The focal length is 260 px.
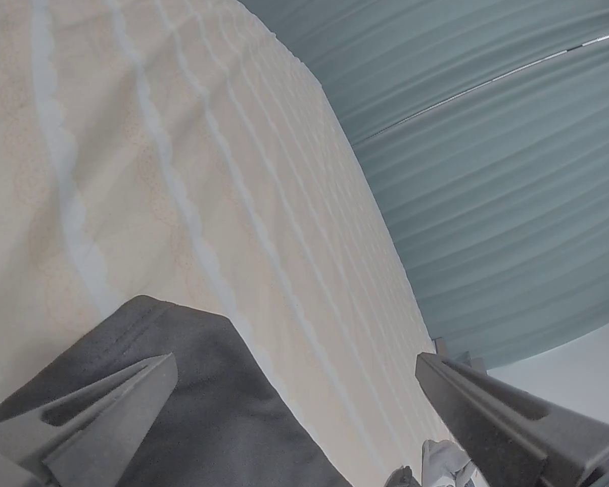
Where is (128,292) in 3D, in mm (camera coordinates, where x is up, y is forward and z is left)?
(-26, 115, 88)

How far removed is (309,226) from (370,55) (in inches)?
56.60

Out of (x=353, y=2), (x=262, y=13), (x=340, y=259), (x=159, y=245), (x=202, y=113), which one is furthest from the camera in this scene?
(x=262, y=13)

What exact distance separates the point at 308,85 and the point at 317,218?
0.661 metres

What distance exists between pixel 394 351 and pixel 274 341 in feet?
1.343

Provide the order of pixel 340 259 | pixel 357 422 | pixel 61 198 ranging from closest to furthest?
pixel 61 198, pixel 357 422, pixel 340 259

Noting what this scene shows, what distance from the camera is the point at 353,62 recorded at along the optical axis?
1307 mm

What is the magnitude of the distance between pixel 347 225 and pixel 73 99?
0.469 metres

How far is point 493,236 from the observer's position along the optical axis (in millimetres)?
1316

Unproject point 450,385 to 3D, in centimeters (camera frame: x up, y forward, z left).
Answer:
(-4.5, 7.1, -4.6)

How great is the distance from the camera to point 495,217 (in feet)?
4.222

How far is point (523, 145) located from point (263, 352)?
65.43 inches

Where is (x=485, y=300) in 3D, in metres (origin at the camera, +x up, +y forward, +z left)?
(-0.359, 1.429, -1.119)

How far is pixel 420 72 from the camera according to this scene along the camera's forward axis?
3.975ft

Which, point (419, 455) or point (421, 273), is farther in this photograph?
point (421, 273)

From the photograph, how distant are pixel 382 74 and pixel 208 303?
1.573 meters

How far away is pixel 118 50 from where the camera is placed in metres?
0.142

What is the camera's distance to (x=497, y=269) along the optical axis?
1353 millimetres

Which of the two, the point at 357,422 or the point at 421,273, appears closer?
the point at 357,422

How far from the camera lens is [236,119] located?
277 millimetres

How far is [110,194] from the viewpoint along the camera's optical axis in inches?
4.74

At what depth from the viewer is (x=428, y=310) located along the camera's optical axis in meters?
1.560
